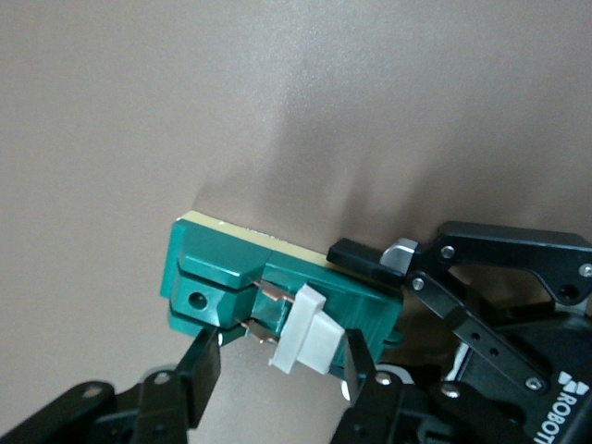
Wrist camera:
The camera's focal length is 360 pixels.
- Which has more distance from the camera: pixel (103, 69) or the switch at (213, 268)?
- Between the switch at (213, 268) and pixel (103, 69), the more distant from the lens is pixel (103, 69).
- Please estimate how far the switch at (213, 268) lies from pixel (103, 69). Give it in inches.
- The straight-line distance between the switch at (213, 268) and pixel (103, 69) is 4.8 in.
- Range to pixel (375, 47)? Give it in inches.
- Looking through the camera, pixel (375, 47) is about 6.4 in away.
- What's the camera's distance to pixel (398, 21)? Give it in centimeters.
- Pixel (398, 21) appears at a camera distance of 15.8 cm.
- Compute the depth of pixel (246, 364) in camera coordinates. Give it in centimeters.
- The z-distance from the camera to pixel (246, 364) is 21.8 cm.
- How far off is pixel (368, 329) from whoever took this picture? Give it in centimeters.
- In camera coordinates, pixel (368, 329) has a depth of 16.6 cm.
